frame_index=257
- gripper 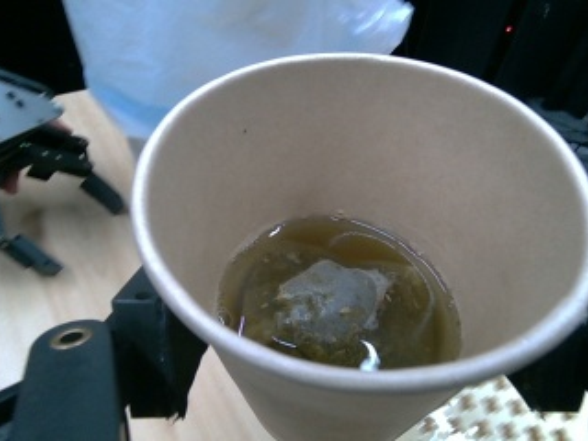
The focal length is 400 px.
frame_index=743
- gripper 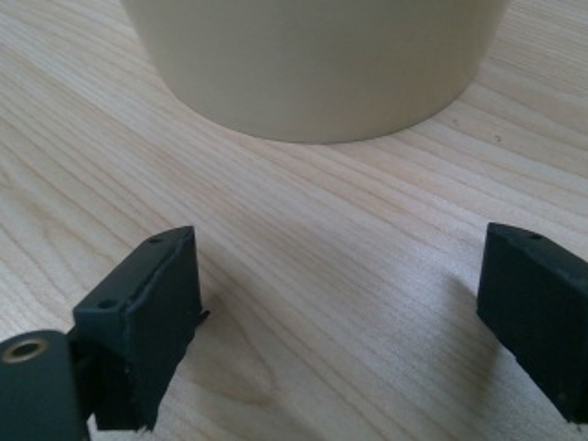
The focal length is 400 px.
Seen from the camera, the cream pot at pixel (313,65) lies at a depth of 4.1 inches.
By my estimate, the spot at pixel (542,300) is 2.6 inches from the camera.
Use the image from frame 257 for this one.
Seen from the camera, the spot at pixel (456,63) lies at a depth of 62.6 inches.
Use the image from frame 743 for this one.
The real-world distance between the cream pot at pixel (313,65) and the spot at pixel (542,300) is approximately 3.0 inches.
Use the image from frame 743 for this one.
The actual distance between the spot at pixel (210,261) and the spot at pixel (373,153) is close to 2.4 inches.
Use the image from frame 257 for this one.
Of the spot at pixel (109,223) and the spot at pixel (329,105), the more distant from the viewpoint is the spot at pixel (109,223).
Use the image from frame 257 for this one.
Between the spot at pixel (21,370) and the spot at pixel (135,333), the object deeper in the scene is the spot at pixel (21,370).
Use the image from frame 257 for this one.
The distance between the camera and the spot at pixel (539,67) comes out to 68.4 inches.
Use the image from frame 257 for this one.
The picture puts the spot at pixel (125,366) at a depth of 2.9 inches.
